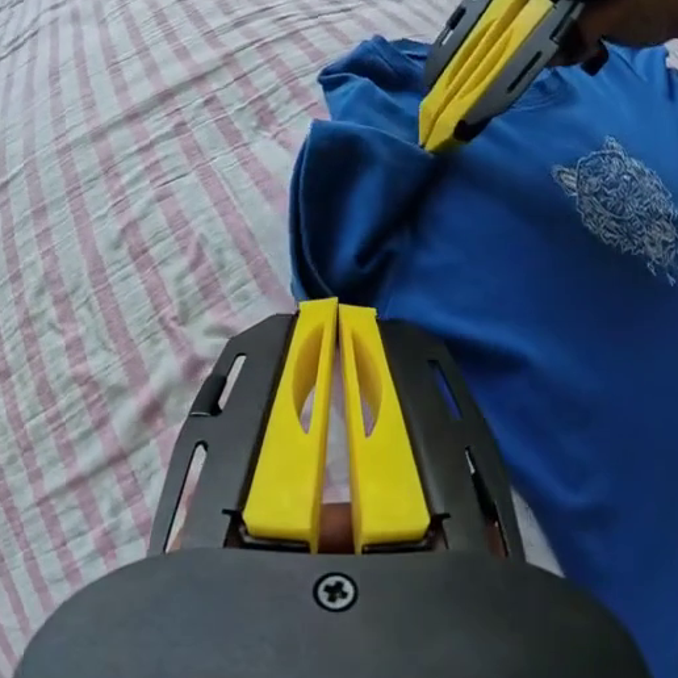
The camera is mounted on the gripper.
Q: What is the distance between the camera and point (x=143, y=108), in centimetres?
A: 28 cm or so.
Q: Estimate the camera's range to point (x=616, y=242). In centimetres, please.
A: Approximately 25 cm.
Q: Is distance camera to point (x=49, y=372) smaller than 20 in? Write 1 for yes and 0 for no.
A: 1
